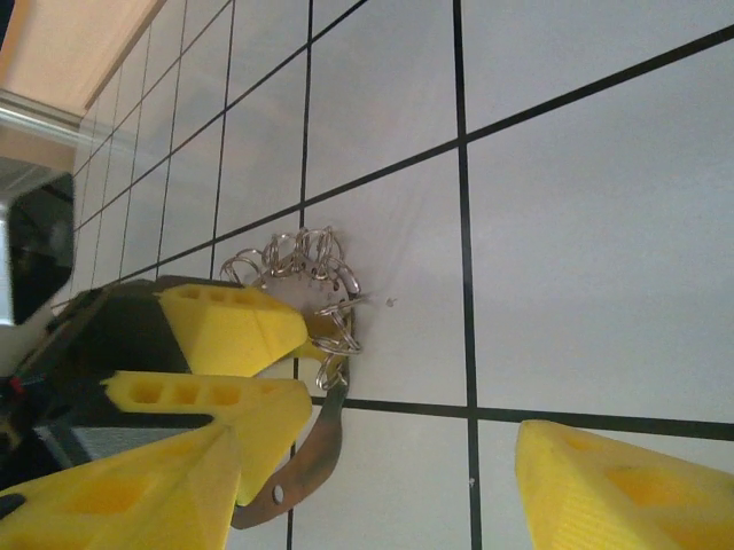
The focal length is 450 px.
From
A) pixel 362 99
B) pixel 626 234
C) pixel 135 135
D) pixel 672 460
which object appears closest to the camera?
pixel 672 460

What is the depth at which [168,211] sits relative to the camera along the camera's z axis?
0.38m

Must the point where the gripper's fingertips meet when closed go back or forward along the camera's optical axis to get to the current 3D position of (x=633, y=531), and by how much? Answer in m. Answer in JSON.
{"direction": "back", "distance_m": 0.038}

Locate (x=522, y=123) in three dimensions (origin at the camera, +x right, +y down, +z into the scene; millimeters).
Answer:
(54, -54, 155)

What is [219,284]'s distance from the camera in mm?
212

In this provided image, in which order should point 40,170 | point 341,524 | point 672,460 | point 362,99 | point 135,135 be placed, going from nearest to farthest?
1. point 672,460
2. point 40,170
3. point 341,524
4. point 362,99
5. point 135,135

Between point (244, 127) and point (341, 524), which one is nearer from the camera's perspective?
point (341, 524)

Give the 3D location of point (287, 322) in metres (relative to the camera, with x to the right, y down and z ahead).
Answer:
(-0.035, 0.019, 0.201)

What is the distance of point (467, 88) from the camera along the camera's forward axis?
17.5 cm

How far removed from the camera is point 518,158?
15.4cm

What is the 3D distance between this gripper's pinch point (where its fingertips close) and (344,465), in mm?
108

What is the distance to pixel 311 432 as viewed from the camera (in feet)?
0.68

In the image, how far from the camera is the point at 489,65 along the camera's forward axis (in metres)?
0.17

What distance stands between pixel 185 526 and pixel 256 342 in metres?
0.13

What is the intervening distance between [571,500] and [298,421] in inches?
4.04

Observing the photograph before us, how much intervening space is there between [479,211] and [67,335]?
0.15 meters

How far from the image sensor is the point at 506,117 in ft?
0.53

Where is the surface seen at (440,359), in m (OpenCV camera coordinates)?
(0.027, 0.029, 0.165)

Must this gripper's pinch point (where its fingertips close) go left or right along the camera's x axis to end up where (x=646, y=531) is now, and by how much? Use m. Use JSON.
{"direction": "right", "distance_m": 0.032}

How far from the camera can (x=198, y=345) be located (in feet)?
0.64

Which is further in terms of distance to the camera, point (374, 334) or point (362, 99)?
point (362, 99)

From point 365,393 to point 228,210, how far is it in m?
0.17

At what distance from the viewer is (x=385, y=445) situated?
17.7 cm

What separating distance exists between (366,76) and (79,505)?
20.8 centimetres

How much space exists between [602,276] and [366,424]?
4.21 inches

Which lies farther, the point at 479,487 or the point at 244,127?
the point at 244,127

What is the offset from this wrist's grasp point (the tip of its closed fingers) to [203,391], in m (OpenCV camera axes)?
(-0.054, 0.001, 0.052)
